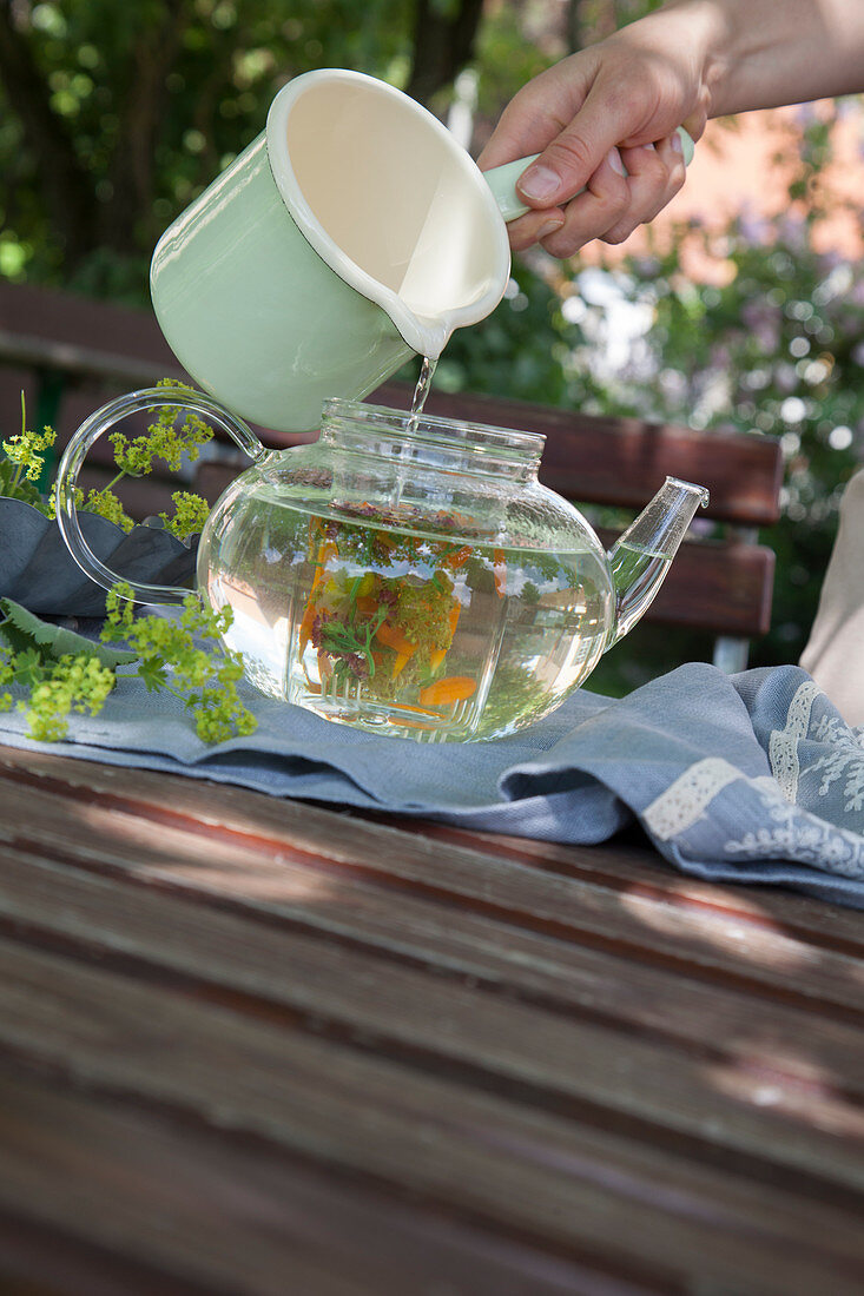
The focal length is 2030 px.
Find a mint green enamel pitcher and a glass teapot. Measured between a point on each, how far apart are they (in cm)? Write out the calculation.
Mint green enamel pitcher: at (332, 250), depth ≈ 73.5 cm
Glass teapot: at (404, 569), depth ≈ 74.0 cm
Gap in the image plane ≈ 11.8 cm
Depth gap = 74.0 − 73.5 = 0.5 cm
Straight-line distance = √(gap in the image plane² + depth gap²) = √(11.8² + 0.5²) = 11.8 cm
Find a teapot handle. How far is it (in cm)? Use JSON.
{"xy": [93, 435], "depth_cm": 76.5}
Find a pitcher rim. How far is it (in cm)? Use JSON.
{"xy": [335, 257], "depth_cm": 73.5}
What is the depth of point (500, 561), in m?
0.752
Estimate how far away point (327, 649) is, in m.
0.748
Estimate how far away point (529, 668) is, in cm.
76.6
